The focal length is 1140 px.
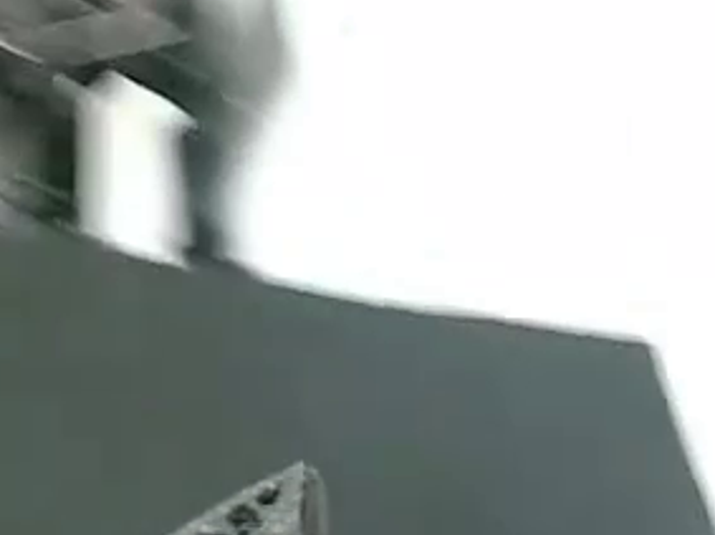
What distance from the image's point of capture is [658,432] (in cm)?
55.4

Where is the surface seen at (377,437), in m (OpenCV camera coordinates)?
(0.009, 0.073, 0.489)

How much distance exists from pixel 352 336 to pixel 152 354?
93 mm

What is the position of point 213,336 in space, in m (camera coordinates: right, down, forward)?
(-0.061, 0.030, 0.490)

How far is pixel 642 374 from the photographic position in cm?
57.6

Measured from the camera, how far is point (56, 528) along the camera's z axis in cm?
41.4

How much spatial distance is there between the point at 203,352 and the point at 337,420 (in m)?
0.063

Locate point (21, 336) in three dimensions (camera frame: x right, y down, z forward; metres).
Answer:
(-0.132, 0.027, 0.457)

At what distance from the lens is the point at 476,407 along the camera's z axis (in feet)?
1.708

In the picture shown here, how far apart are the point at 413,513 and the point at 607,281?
0.693 feet

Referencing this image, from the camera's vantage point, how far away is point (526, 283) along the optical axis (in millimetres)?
679

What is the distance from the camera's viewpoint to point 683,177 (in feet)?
1.908

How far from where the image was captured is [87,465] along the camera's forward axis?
43.2cm

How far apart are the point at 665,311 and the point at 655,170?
0.076 meters

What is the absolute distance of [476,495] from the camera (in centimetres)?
48.9

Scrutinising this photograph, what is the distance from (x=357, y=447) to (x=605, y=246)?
0.713 feet

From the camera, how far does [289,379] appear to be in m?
0.491

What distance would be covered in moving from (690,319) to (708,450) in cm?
6.6
